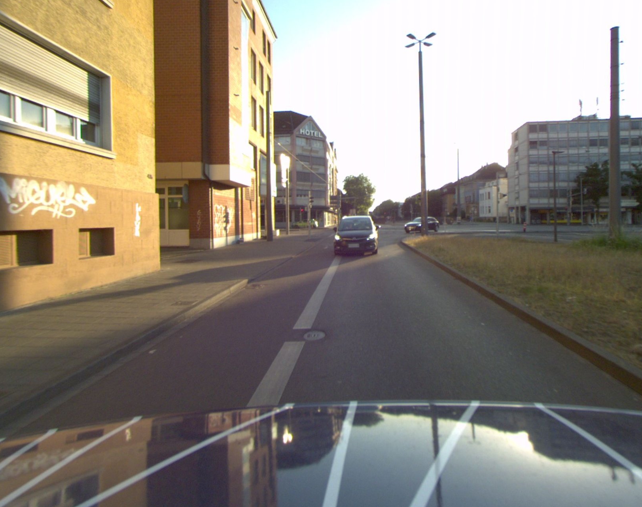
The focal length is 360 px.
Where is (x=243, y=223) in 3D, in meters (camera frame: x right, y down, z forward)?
(-4.65, -1.92, 22.64)

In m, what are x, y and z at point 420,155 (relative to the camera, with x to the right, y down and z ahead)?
(7.31, -7.13, 24.92)

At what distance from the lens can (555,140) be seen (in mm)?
61938

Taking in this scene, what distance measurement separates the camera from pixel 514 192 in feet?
236

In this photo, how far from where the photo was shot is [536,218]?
6736cm

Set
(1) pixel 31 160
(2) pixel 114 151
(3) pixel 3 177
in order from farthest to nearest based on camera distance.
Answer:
(2) pixel 114 151 → (1) pixel 31 160 → (3) pixel 3 177

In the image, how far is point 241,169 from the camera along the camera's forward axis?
61.9ft

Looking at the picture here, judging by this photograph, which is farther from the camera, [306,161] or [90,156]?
[306,161]

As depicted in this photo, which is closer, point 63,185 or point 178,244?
point 63,185

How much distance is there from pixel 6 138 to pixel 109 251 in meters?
3.07

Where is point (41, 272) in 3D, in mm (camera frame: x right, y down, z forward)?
(-4860, 302, 6894)

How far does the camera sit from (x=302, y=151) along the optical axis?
6156 cm

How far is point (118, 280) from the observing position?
8.70 m

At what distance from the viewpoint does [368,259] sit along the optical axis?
1402 centimetres

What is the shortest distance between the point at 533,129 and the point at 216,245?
7349 centimetres

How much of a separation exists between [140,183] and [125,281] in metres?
2.47

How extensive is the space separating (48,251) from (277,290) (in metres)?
4.30

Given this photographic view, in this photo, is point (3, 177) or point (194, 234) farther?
point (194, 234)

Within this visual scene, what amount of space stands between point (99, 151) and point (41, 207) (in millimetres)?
2115

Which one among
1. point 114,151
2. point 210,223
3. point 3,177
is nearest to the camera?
point 3,177

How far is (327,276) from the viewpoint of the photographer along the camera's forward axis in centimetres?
1054

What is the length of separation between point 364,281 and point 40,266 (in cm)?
649

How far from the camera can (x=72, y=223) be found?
7332mm
